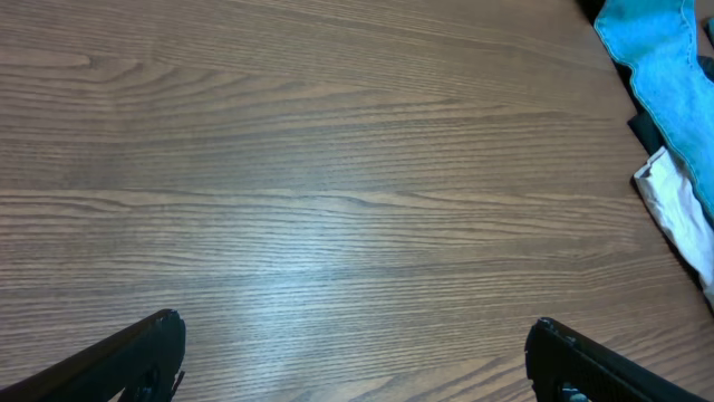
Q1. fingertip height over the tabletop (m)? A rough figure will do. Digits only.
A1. 0.21

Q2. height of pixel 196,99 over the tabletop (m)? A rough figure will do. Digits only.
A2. 0.00

